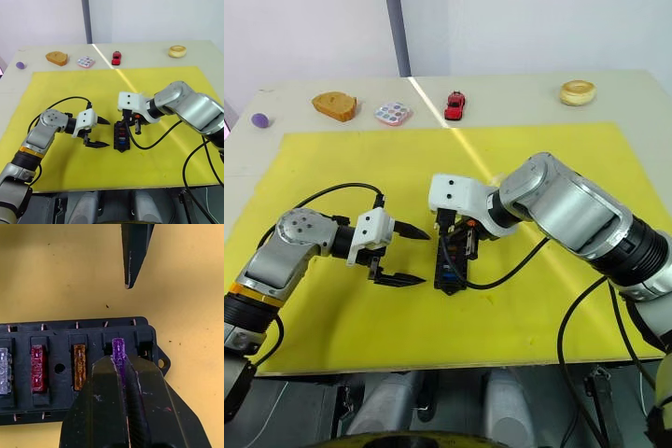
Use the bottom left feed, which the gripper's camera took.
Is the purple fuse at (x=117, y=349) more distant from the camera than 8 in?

No

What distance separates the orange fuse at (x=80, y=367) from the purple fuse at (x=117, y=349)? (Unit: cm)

2.1 cm

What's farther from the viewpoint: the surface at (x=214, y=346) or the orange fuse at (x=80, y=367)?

The surface at (x=214, y=346)

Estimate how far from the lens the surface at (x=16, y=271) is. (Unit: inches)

5.7 in

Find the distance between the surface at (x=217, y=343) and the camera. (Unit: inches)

6.1 in

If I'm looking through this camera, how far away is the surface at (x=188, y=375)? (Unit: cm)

14.8 cm

